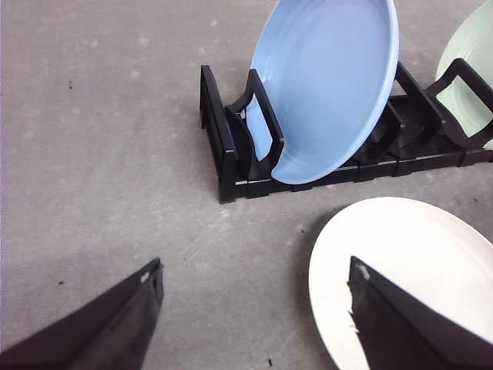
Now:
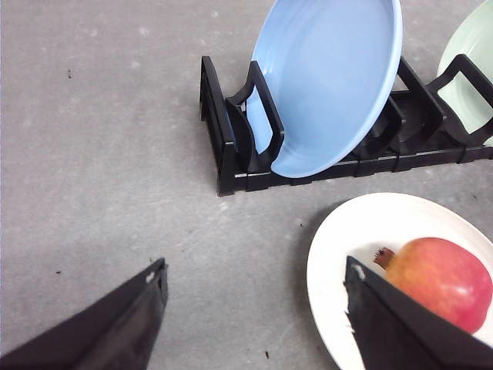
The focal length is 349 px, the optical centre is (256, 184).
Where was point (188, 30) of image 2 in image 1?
[187, 39]
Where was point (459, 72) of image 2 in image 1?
[457, 77]
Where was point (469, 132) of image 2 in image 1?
[468, 135]
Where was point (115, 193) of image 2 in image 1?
[117, 203]
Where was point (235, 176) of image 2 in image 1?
[235, 183]
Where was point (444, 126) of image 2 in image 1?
[444, 130]
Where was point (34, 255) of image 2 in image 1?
[36, 266]
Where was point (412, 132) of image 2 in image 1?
[412, 136]
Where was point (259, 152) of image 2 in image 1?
[260, 159]
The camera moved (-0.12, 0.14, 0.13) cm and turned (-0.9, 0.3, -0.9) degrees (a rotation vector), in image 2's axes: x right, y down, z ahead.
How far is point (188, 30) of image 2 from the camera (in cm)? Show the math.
Same point in image 1: (187, 39)
Lens distortion: small
Corrected for the turn = (187, 39) rotated by (0.9, -0.3, 0.9) degrees = (187, 31)
Disparity in x = 187 − 188 = -1 px, too small to triangulate
Depth by eye ≈ 51.3 cm
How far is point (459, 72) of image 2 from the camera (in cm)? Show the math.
Same point in image 1: (457, 77)
Lens distortion: small
Corrected for the turn = (457, 77) rotated by (0.9, -0.3, 0.9) degrees = (457, 74)
Disparity in x = 457 − 459 = -2 px, too small to triangulate
Depth by eye ≈ 44.1 cm
